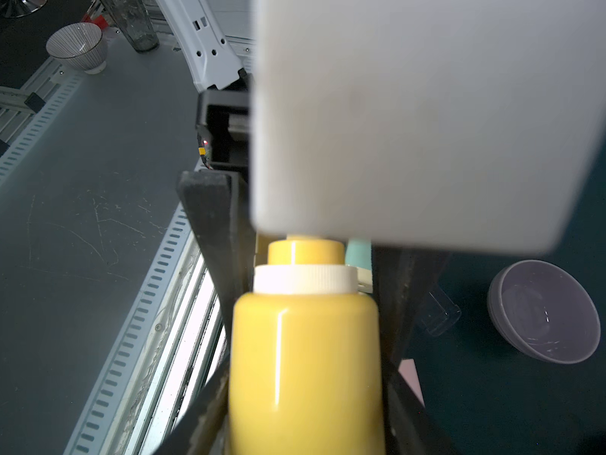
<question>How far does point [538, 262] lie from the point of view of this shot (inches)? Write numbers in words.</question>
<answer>Fourteen inches.</answer>
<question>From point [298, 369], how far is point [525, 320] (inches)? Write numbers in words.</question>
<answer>Seventeen inches.</answer>
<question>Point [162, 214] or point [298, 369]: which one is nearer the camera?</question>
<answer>Point [298, 369].</answer>
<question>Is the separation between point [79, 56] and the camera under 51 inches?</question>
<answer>Yes.</answer>
